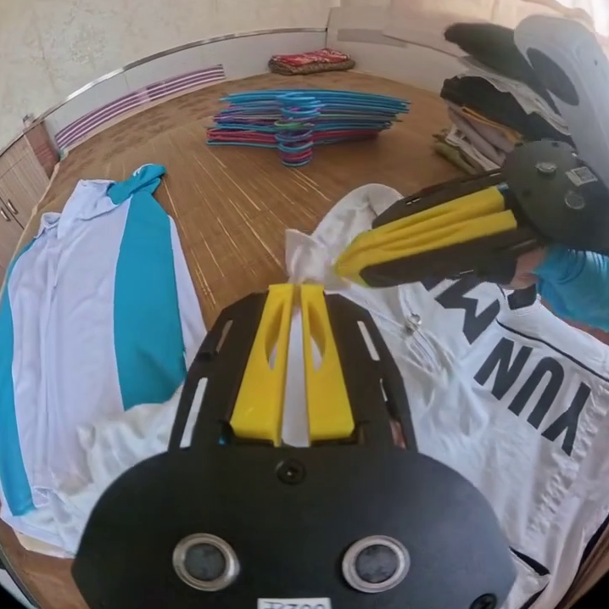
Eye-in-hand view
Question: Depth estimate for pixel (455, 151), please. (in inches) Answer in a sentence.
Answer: Looking through the camera, pixel (455, 151) is about 17.1 inches away.

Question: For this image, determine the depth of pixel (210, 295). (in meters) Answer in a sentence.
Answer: In this image, the depth of pixel (210, 295) is roughly 0.283 meters.

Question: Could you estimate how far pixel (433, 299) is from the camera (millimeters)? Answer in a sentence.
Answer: The camera sees pixel (433, 299) at a depth of 257 millimeters.

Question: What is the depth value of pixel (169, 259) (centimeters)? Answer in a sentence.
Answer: Pixel (169, 259) appears at a camera distance of 31.2 centimeters.

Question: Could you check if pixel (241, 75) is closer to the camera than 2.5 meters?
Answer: Yes

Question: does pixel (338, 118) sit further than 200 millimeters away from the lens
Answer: Yes

